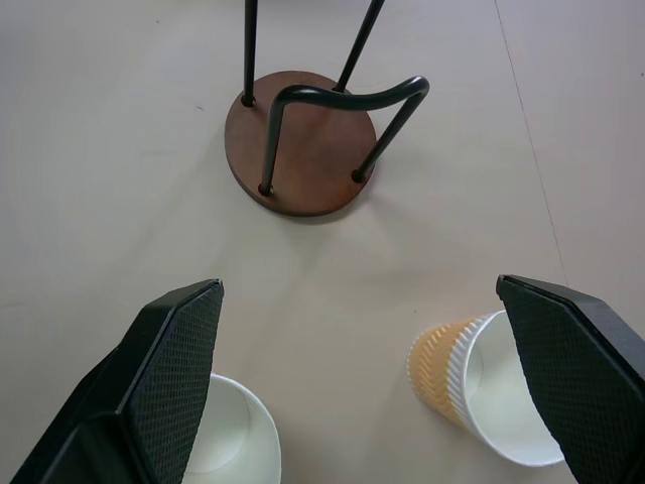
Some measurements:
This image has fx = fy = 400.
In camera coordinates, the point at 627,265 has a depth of 0.324 m.
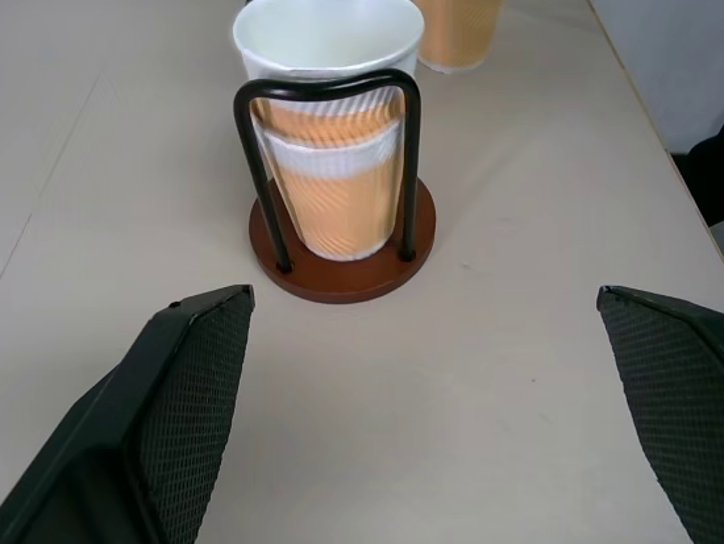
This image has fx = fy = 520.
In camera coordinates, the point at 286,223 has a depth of 0.271 m.
